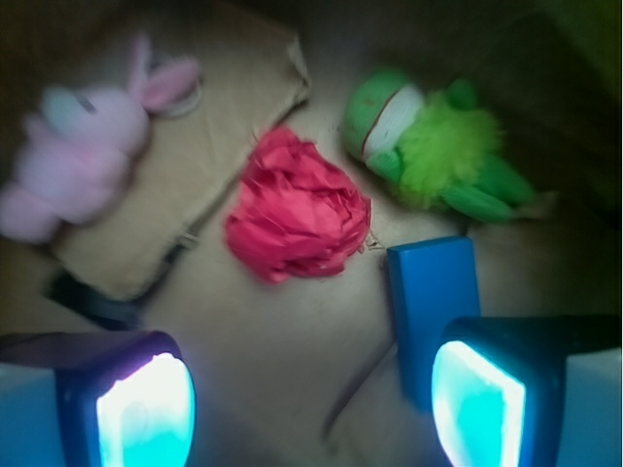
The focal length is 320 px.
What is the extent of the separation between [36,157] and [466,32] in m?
0.212

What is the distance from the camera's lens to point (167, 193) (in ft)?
0.563

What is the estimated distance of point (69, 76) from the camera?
17.2 centimetres

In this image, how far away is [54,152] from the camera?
0.485ft

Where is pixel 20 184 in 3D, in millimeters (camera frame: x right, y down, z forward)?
(-137, -27, 149)

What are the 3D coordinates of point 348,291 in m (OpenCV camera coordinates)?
(0.027, 0.027, 0.164)

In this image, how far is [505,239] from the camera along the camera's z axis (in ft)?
0.494

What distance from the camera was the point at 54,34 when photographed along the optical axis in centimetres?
15.7

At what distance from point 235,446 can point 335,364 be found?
0.063 metres

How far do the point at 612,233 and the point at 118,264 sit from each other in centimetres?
24.9

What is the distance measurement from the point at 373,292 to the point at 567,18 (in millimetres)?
138

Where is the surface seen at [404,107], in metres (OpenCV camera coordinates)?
(0.045, -0.054, 0.131)

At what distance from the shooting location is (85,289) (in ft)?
0.526

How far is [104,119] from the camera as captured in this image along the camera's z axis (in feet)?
0.495

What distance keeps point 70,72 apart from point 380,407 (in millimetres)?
248

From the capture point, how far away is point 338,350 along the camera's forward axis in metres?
0.160

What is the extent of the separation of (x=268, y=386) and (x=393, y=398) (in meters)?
0.062

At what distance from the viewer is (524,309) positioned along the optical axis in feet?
0.485
